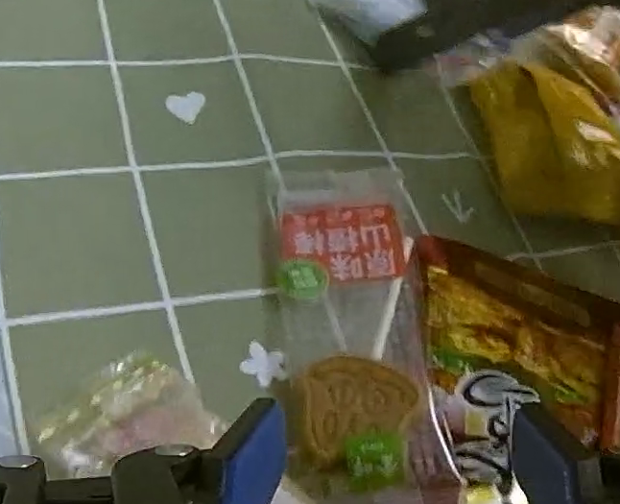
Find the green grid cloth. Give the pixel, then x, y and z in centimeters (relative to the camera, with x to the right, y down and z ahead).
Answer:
(59, 41), at (-9.4, -7.7, 24.9)

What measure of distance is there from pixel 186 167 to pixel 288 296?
0.056 meters

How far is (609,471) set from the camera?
94 millimetres

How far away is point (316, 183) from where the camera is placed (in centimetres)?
24.9

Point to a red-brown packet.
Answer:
(518, 341)

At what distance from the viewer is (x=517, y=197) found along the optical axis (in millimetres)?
277

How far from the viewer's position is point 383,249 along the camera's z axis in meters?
0.237

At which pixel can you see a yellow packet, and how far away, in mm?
[547,148], 283 mm

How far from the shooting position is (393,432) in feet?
0.624

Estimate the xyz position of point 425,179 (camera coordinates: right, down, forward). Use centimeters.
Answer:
(4.4, -2.8, 27.1)

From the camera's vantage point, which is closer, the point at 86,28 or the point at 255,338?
the point at 255,338

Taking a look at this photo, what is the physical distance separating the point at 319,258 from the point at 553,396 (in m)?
0.086

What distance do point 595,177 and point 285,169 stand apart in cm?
13.0

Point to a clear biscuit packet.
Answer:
(356, 407)

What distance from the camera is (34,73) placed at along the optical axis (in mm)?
236

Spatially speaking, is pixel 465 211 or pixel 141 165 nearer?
pixel 141 165

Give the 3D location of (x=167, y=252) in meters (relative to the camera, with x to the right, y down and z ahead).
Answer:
(-0.043, 0.000, 0.215)

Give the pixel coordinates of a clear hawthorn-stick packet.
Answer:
(336, 243)

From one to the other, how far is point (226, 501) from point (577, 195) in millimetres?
225

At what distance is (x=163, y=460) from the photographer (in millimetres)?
99

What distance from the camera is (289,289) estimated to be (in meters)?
0.220

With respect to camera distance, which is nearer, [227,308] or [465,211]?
[227,308]
